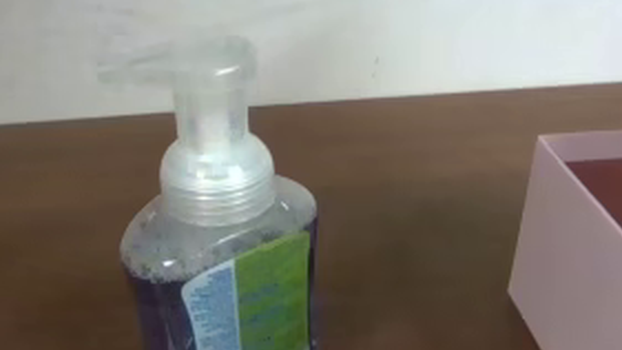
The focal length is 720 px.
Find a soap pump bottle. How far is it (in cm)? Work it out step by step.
Location: (222, 235)
Edge pixels: (123, 255), (315, 225)
Size in pixels = √((315 - 123)² + (255 - 225)²) = 194 px
Actual size ≈ 7.2 cm
Depth = focal length · actual size / size in pixels = 720 · 7.2 / 194 = 26.7 cm
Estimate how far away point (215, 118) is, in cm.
24.4
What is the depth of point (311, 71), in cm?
60.6
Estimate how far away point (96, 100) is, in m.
0.608
